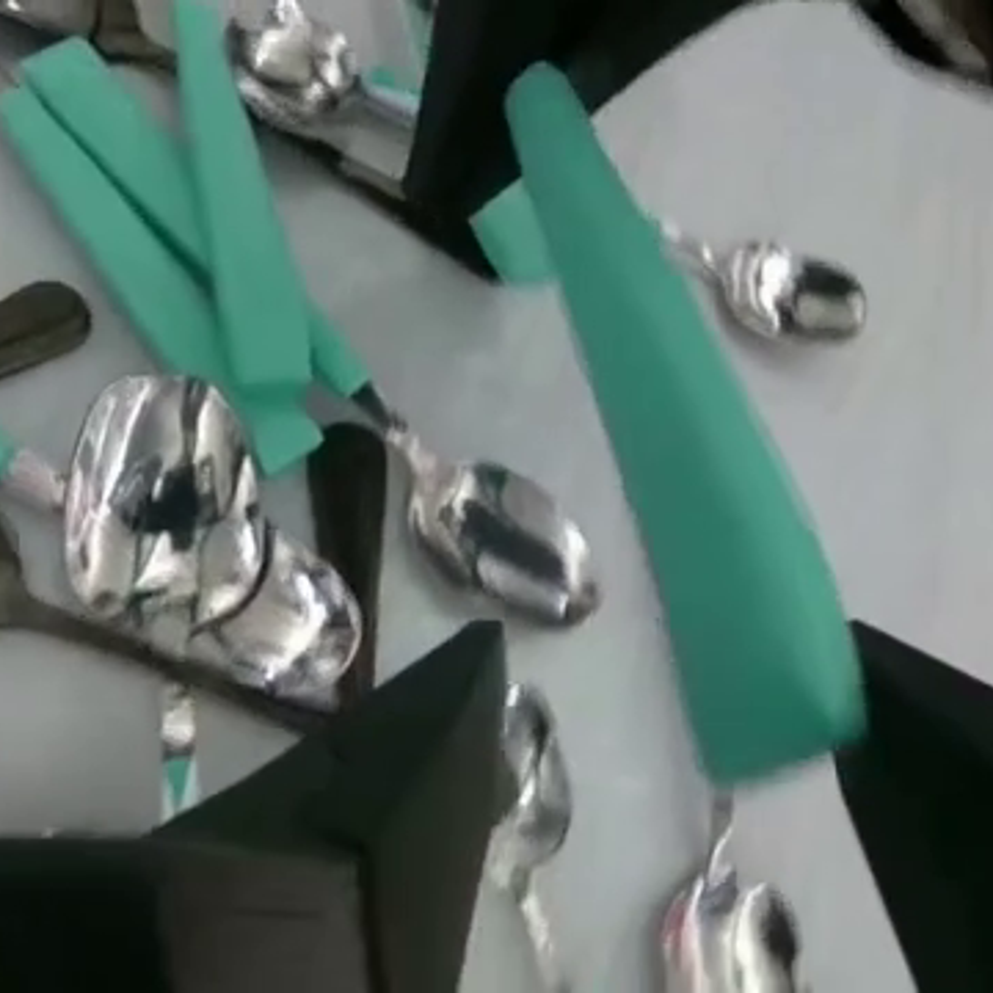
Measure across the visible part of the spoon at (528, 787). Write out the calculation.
Actual size ≈ 6.2 cm
Edges: (528, 688), (528, 936)
Apparent size = 936 - 688 = 248 px
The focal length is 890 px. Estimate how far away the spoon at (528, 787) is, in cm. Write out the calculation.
Distance from the camera = focal length × actual size / apparent size = 890 × 6.2 / 248 = 22.2 cm
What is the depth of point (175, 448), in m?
0.193
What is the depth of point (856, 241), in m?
0.337
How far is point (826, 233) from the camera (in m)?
0.332
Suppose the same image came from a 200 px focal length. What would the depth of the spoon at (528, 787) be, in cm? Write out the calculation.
Distance from the camera = focal length × actual size / apparent size = 200 × 6.2 / 248 = 5.0 cm
